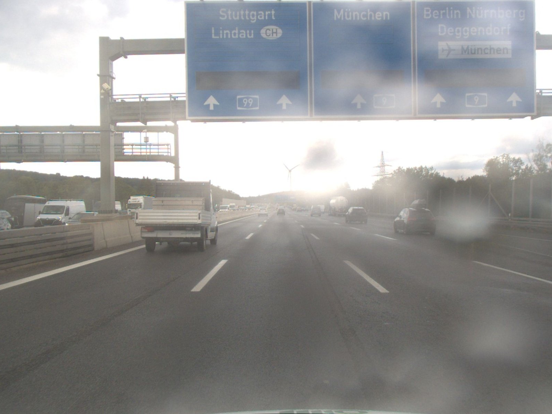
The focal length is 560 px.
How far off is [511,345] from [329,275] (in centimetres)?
663

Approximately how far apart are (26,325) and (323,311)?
13.4ft

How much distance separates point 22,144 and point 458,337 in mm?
49227

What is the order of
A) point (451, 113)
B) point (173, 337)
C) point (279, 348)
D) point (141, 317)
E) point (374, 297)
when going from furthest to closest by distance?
point (451, 113)
point (374, 297)
point (141, 317)
point (173, 337)
point (279, 348)

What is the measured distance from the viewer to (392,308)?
8.61 m

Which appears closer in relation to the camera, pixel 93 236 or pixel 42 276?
pixel 42 276

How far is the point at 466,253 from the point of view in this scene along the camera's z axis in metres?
18.8

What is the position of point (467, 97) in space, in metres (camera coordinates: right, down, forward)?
(9.36, -5.13, 26.93)

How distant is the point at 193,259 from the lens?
652 inches

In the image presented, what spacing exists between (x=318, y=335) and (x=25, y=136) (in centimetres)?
4830

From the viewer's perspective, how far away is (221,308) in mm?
8616

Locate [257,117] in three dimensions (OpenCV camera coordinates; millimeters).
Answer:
(-873, -4107, 26965)

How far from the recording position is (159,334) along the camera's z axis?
682 cm

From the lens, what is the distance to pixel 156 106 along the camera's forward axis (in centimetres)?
2851

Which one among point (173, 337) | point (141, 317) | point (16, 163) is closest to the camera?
point (173, 337)

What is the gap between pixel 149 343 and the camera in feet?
21.1

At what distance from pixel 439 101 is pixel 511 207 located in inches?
832

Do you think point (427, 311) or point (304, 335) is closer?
point (304, 335)

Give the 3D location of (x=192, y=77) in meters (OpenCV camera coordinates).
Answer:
(-4.03, -5.97, 26.94)

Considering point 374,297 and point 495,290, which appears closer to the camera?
point 374,297

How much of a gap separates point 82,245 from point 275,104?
12.4 meters

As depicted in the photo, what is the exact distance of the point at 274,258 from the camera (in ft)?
55.7

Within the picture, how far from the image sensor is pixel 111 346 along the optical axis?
6242 millimetres
